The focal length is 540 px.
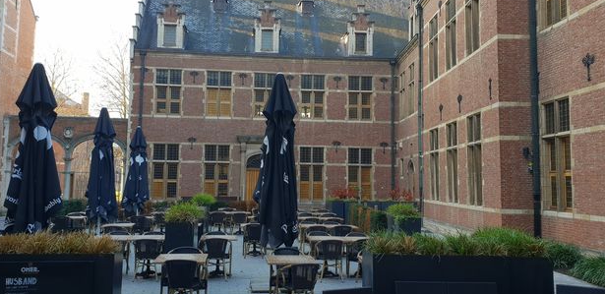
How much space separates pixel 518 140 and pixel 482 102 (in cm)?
150

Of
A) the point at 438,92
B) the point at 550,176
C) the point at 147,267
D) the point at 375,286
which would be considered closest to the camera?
the point at 375,286

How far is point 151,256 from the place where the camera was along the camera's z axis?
9113 millimetres

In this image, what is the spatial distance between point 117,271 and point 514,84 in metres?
10.1

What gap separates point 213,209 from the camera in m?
20.2

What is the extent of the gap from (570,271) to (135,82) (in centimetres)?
1990

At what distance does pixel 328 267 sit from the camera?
422 inches

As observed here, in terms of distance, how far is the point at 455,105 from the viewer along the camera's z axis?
15.6 meters

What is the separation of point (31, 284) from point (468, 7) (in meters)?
13.1

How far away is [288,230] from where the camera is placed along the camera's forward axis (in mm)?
8417

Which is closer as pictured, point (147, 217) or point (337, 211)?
point (147, 217)

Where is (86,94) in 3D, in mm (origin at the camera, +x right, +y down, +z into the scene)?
(-23453, -5649, 57708)

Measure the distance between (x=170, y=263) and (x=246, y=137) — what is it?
58.4 ft

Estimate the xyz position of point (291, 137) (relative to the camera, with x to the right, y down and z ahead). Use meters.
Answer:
(-0.17, -0.16, 8.62)

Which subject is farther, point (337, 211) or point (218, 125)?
point (218, 125)

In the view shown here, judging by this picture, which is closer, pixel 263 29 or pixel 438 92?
pixel 438 92

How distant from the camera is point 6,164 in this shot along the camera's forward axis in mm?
22987

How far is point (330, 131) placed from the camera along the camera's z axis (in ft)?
82.7

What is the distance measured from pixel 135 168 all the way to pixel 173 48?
10235mm

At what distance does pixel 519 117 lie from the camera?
40.8 feet

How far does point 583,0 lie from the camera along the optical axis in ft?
34.4

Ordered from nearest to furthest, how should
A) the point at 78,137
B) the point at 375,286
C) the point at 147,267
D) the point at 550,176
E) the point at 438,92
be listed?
1. the point at 375,286
2. the point at 147,267
3. the point at 550,176
4. the point at 438,92
5. the point at 78,137

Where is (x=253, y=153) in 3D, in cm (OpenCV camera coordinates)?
(-225, 31, 2460)
